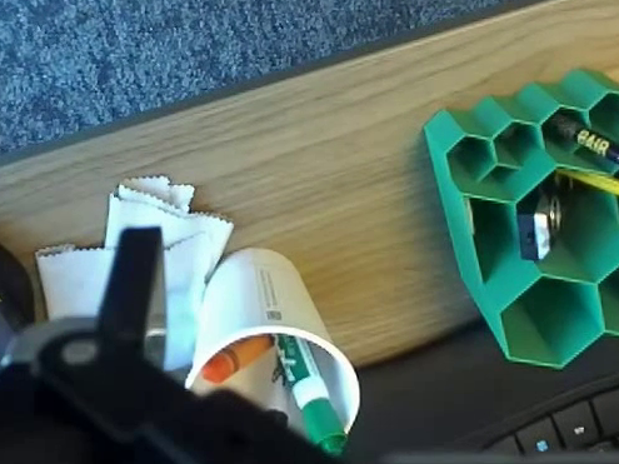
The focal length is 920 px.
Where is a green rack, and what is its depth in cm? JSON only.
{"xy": [562, 300], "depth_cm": 50.6}
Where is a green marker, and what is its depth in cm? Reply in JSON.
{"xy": [300, 375], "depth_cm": 48.0}
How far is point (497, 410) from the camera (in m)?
0.566
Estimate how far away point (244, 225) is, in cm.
54.1
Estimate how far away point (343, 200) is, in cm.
53.8
